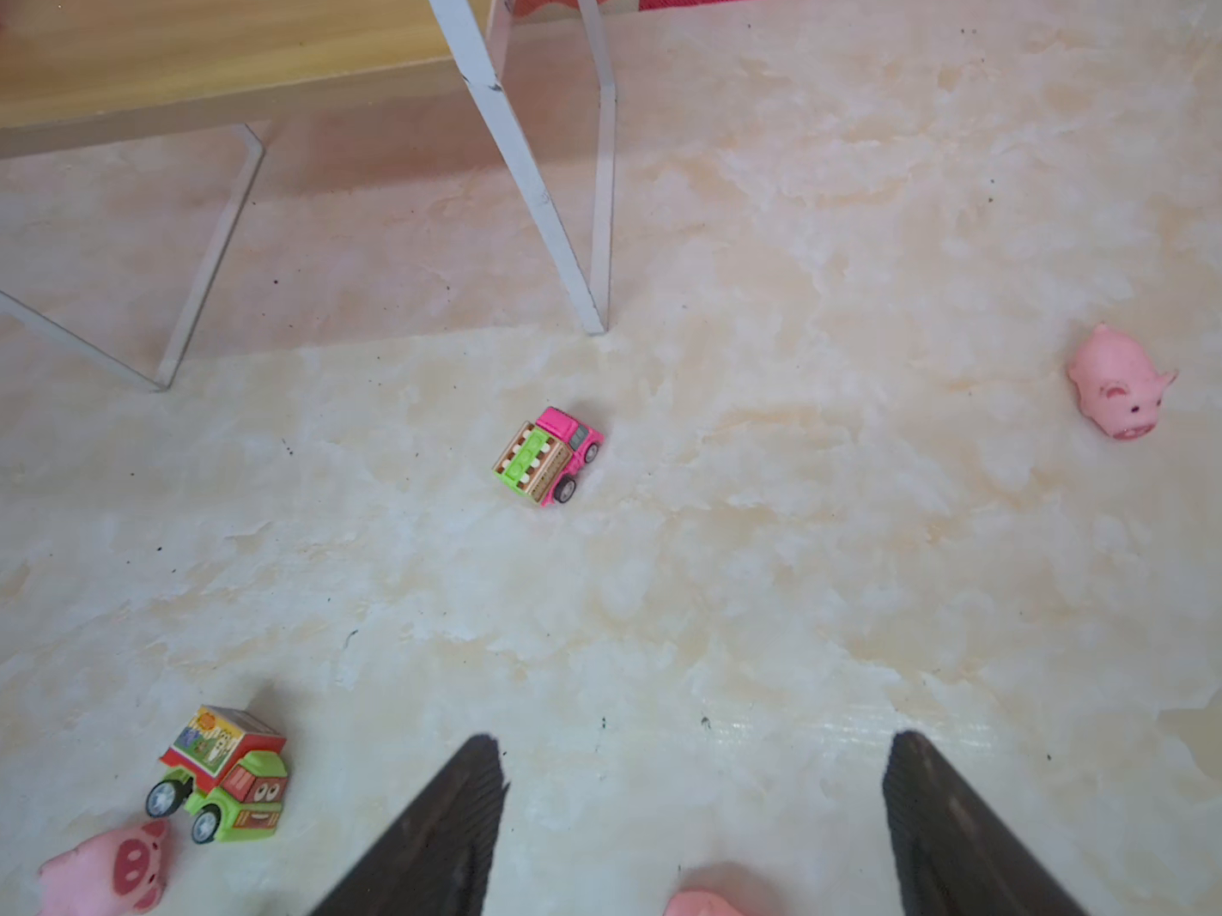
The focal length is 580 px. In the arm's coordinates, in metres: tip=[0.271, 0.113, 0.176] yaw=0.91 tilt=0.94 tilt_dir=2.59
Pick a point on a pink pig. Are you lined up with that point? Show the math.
Pink pig: at (103, 879)
Spot straight below the gripper: (746, 749)
Gap right in the image ≈ -0.254 m
Gap up in the image ≈ -0.040 m
Image right, in the arm's axes = (cos(yaw), sin(yaw)) = (cos(0.91), sin(0.91)) = (0.614, 0.790)
Image up, in the arm's axes = (-sin(yaw), cos(yaw)) = (-0.790, 0.614)
Move = gap right × image right + gap up × image up = -0.254 × (0.614, 0.790) + (-0.040) × (-0.790, 0.614) = (-0.124, -0.225) m
New position = tip + move = (0.271, 0.113) + (-0.124, -0.225) = (0.147, -0.112) m
Distance to move = √((-0.124)² + (-0.225)²) = 0.257 m
Lined up (within 0.02 m)? 0.257 ≥ 0.02, so no
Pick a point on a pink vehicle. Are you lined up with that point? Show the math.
Pink vehicle: at (556, 446)
Spot straight below the gripper: (746, 749)
Gap right in the image ≈ -0.083 m
Gap up in the image ≈ 0.122 m
Image right, in the arm's axes = (cos(yaw), sin(yaw)) = (cos(0.91), sin(0.91)) = (0.614, 0.790)
Image up, in the arm's axes = (-sin(yaw), cos(yaw)) = (-0.790, 0.614)
Move = gap right × image right + gap up × image up = -0.083 × (0.614, 0.790) + 0.122 × (-0.790, 0.614) = (-0.147, 0.009) m
New position = tip + move = (0.271, 0.113) + (-0.147, 0.009) = (0.124, 0.122) m
Distance to move = √((-0.147)² + 0.009²) = 0.147 m
Lined up (within 0.02 m)? 0.147 ≥ 0.02, so no
